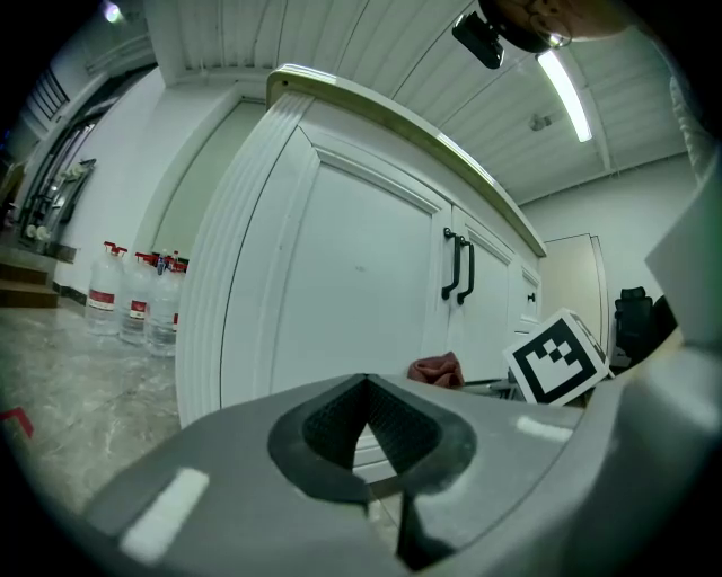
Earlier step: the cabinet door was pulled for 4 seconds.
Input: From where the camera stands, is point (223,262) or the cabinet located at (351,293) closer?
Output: point (223,262)
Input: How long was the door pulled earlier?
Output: 4 seconds
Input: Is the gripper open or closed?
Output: Closed, or nearly so
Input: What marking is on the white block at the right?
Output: It has a black-and-white square pattern like a fiducial marker.
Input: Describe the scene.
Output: A gripper points toward a white cabinet with black handles in a room with white walls and a ribbed ceiling. Large clear bottles stand on the shiny floor to the left, and a crumpled reddish cloth and a black-and-white marker are near the cabinet on the right. Part of a person's head shows at the top.
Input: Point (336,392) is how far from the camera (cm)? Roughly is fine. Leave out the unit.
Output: 8
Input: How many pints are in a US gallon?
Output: There are 8 pints in a US gallon.
